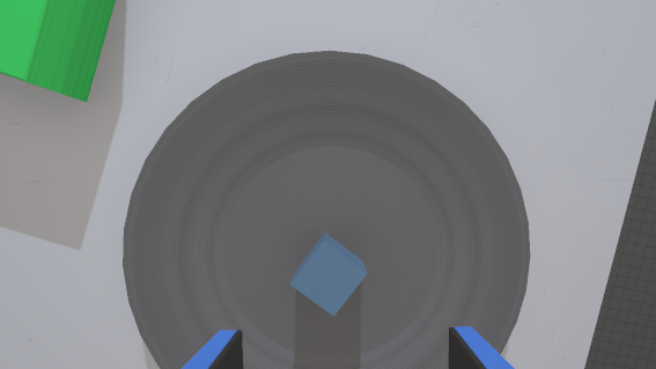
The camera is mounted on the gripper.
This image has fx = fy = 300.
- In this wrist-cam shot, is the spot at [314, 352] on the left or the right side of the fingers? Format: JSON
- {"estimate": "left"}
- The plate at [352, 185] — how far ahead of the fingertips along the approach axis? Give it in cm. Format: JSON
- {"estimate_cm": 9.9}
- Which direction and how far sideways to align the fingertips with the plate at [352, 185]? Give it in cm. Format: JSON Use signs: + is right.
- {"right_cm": 0.5}
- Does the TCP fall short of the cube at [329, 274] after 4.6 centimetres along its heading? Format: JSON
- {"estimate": true}
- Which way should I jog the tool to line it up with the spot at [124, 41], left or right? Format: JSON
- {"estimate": "left"}
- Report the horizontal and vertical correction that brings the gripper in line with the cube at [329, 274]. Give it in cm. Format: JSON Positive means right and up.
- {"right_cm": -0.9, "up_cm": 0.7}
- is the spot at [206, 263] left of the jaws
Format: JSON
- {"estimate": true}
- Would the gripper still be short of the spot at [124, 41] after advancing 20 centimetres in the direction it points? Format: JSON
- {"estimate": false}
